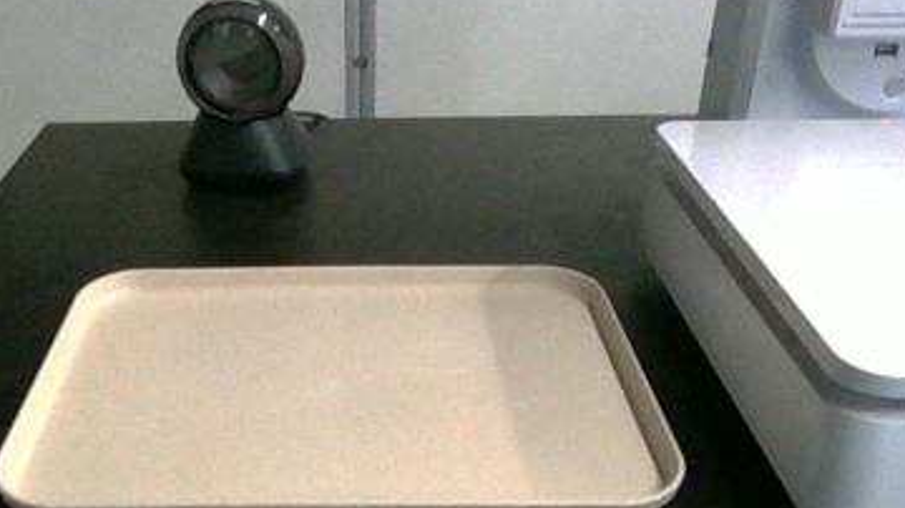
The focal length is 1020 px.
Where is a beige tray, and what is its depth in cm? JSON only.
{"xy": [292, 391], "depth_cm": 51.9}
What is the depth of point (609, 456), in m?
0.462
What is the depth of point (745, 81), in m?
0.681
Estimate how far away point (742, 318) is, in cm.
45.5
